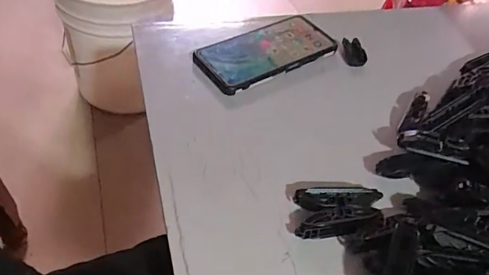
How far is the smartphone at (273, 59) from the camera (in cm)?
50.7
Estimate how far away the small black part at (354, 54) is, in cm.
52.8
